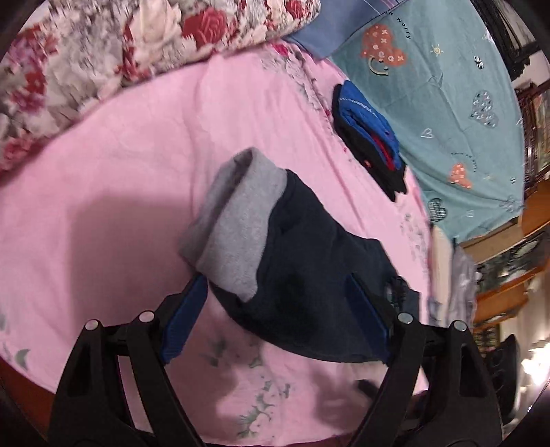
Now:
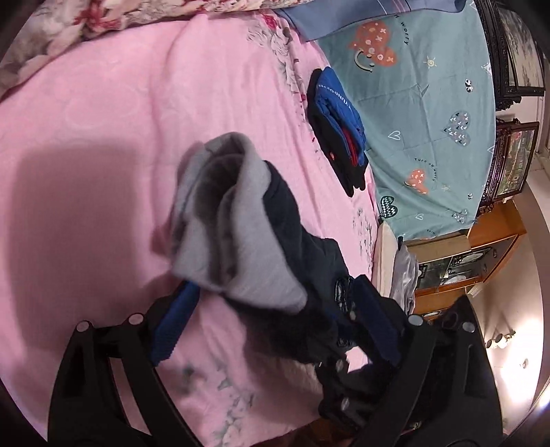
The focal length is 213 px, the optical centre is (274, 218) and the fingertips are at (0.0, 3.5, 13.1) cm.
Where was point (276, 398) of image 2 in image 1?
[317, 393]
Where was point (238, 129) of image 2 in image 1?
[267, 146]
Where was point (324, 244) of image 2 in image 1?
[365, 244]
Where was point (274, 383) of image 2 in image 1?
[314, 377]
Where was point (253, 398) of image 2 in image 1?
[289, 388]
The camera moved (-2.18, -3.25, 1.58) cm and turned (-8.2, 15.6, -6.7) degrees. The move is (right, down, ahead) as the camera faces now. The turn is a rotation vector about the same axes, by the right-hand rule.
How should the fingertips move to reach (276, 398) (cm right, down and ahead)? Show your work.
Match in image 1: (317, 393)
Lens distortion: too large to triangulate
Estimated depth ≈ 15.2 cm
Right of the camera ≈ 0.2 cm
Down from the camera ≈ 17.6 cm
Offset = (right, down, depth) - fingertips = (0.2, 17.6, 15.2) - (0.0, 3.5, 13.1) = (0.2, 14.1, 2.1) cm
Between the fingers? no
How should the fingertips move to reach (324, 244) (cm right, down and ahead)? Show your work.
Match in image 1: (365, 244)
Lens distortion: too large to triangulate
Estimated depth ≈ 29.0 cm
Right of the camera = (x - centre x) · depth / focal length = (324 - 274) · 29.0 / 213 = 6.8 cm
Down from the camera = (y - centre y) · depth / focal length = (244 - 218) · 29.0 / 213 = 3.5 cm
Offset = (right, down, depth) - fingertips = (6.8, 3.5, 29.0) - (0.0, 3.5, 13.1) = (6.8, 0.0, 15.9) cm
Between the fingers? no
